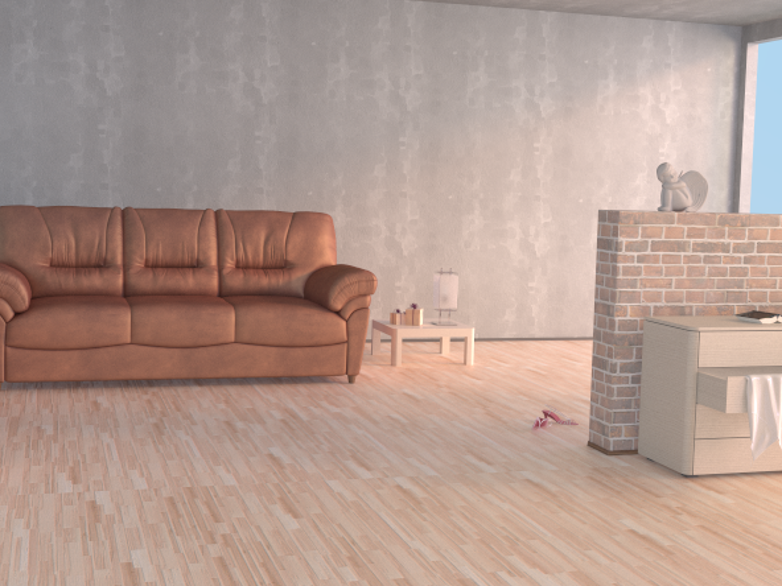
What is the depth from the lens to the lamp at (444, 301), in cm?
771.5
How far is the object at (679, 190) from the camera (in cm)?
516.7
